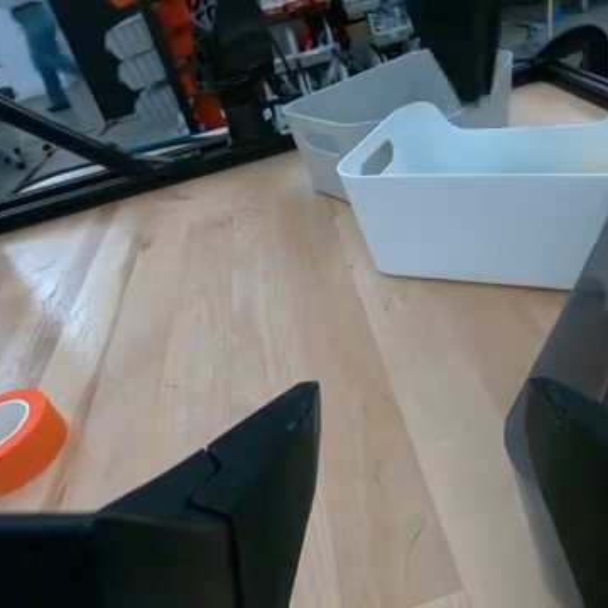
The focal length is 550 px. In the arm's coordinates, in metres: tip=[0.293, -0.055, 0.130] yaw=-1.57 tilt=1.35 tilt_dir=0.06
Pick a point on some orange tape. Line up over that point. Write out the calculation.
Orange tape: at (0, 446)
Going straight down, the gripper lands: below the picture
Offset right in the picture ≈ -0.243 m
Offset up in the picture ≈ 0.124 m
Picture right, in the arm's axes = (cos(yaw), sin(yaw)) = (cos(-1.57), sin(-1.57)) = (0.001, -1.000)
Picture up, in the arm's axes = (-sin(yaw), cos(yaw)) = (1.000, 0.001)
Move = offset right * picture right + offset up * picture up = -0.243 * (0.001, -1.000) + 0.124 * (1.000, 0.001) = (0.124, 0.243) m
Target = tip + move = (0.293, -0.055) + (0.124, 0.243) = (0.417, 0.188) m
Length of the move = sqrt(0.124^2 + 0.243^2) = 0.273 m
Lined up before the move (within 0.02 m)? 0.273 >= 0.02, so no
